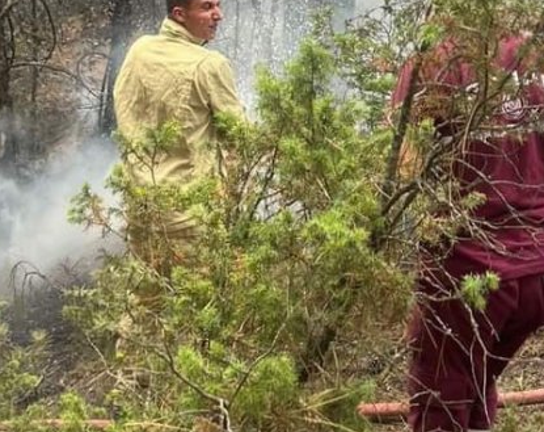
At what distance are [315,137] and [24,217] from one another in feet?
19.4

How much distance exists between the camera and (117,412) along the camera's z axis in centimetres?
189

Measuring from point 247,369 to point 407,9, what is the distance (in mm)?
841

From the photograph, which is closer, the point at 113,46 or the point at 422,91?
the point at 422,91

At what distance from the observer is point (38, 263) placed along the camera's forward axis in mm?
7285

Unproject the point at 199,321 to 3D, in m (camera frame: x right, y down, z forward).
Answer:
(-0.12, 0.18, 1.63)

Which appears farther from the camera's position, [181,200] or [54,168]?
[54,168]

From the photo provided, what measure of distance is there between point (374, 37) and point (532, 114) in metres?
0.55

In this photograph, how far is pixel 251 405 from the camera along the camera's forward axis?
154 centimetres

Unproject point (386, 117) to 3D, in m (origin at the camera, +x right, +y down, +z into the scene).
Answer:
(0.24, -0.21, 1.96)

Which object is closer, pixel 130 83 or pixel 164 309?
pixel 164 309

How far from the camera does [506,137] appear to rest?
2.29m

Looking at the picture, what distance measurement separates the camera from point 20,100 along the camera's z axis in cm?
874

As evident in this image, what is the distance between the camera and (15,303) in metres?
6.40

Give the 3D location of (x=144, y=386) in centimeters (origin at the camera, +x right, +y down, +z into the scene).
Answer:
(-24, 32, 179)

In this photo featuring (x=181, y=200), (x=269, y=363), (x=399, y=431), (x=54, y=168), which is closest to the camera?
(x=269, y=363)

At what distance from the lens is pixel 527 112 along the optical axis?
2.12m

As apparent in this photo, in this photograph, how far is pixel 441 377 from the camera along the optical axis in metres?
2.63

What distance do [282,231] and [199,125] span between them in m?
2.15

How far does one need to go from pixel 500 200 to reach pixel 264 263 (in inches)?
42.8

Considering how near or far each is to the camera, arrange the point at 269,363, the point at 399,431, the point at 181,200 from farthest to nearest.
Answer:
the point at 399,431, the point at 181,200, the point at 269,363

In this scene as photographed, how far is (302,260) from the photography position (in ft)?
5.46

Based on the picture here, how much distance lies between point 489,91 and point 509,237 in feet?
2.77
